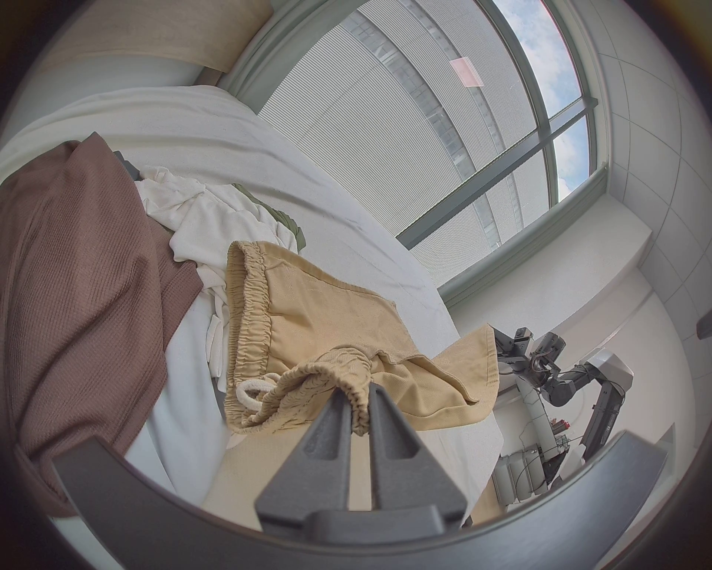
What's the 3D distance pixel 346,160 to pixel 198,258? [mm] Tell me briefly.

approx 1145 mm

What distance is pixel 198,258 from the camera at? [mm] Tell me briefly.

Close to 153 mm.

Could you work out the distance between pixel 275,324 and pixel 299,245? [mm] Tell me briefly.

~197 mm

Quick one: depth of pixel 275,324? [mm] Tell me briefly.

Somewhere near 168 mm.

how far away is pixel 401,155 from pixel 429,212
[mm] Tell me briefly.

They're about 518 mm apart.

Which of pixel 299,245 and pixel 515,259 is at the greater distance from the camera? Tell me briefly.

Pixel 515,259.

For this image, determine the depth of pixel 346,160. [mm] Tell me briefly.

Around 1030 mm.

